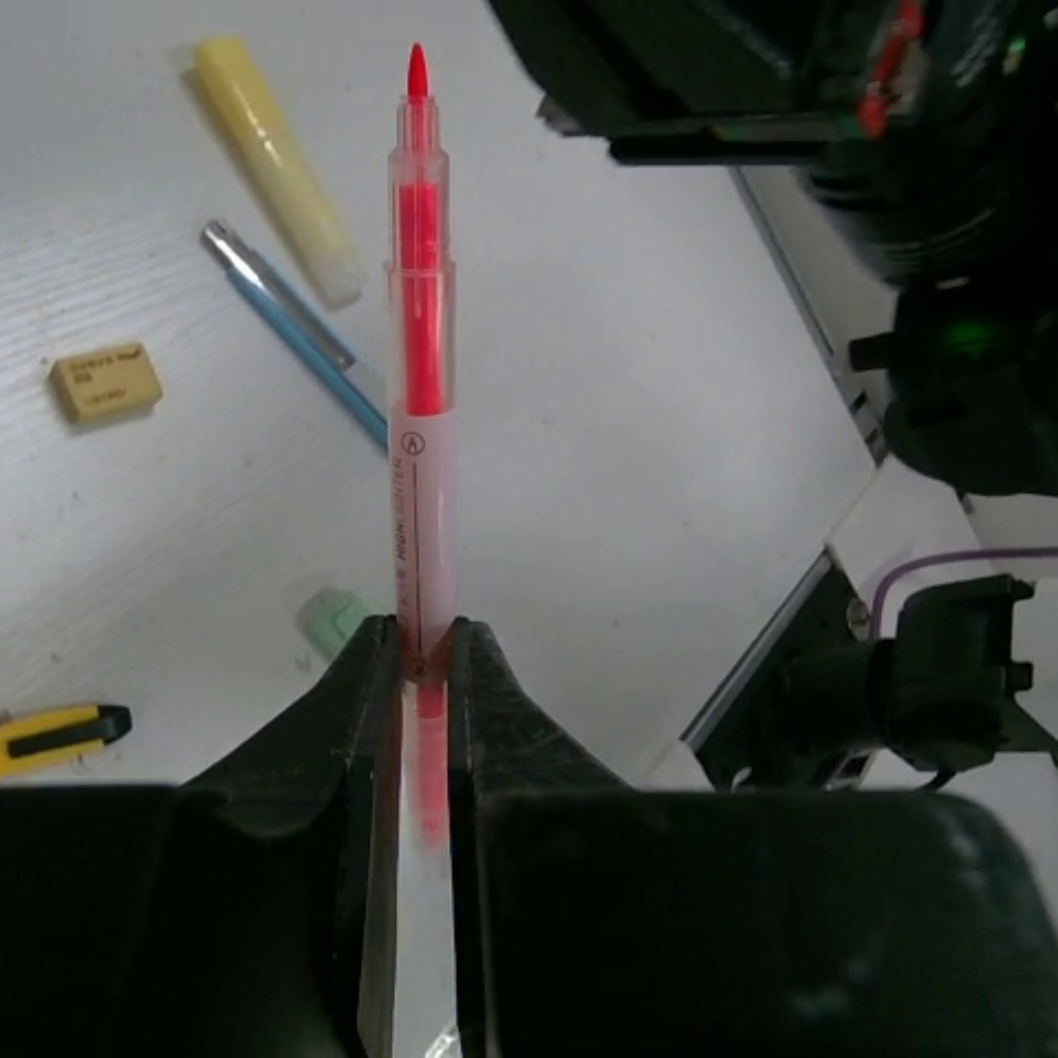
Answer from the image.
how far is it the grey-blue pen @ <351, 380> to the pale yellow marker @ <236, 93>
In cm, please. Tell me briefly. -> distance from the grey-blue pen @ <351, 380> to the pale yellow marker @ <236, 93> is roughly 12.9 centimetres
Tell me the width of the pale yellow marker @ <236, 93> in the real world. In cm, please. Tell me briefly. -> A grasp on the pale yellow marker @ <236, 93> requires a jaw opening of about 2.4 centimetres.
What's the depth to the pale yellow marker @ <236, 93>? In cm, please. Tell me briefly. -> From the lens, the pale yellow marker @ <236, 93> is about 36.2 centimetres away.
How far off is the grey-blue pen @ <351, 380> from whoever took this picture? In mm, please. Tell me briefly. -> Along the camera's viewing axis, the grey-blue pen @ <351, 380> is 381 millimetres out.
